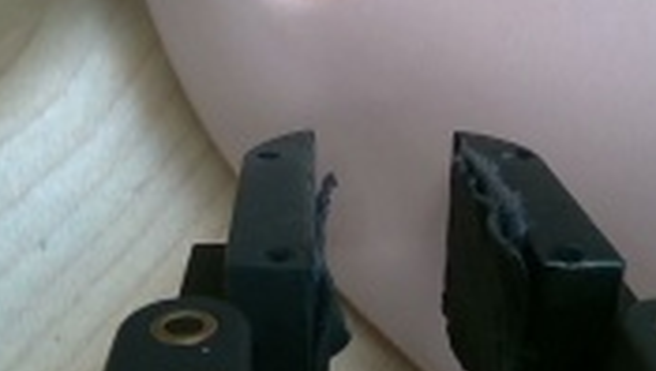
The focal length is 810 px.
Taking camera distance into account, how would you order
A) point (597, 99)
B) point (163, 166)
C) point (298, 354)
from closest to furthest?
point (298, 354)
point (597, 99)
point (163, 166)

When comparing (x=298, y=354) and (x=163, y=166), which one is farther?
(x=163, y=166)

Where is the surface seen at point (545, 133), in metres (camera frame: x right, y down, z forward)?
(0.030, -0.007, 0.113)

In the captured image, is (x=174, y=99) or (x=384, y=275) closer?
(x=384, y=275)

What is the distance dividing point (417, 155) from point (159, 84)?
0.212ft

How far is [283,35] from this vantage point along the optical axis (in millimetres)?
125

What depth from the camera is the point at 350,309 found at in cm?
14.8

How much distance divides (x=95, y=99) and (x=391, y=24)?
0.058 meters

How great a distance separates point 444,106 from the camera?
118 mm

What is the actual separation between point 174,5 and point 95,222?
0.129 feet

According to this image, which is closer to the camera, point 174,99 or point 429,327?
point 429,327

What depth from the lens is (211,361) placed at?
68 mm

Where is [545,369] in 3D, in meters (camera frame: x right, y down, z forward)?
(0.021, 0.018, 0.078)

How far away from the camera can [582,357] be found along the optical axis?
0.256ft

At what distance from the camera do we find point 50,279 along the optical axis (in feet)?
0.433

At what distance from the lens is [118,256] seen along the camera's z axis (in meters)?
0.137

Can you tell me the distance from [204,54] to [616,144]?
6.3 cm

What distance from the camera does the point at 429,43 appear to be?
0.118m

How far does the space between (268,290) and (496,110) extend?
0.053 m

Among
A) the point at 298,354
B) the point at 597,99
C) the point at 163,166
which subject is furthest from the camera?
the point at 163,166

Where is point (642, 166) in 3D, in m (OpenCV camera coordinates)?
(0.042, -0.002, 0.109)

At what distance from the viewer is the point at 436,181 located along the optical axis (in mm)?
105

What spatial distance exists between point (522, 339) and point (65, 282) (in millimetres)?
83
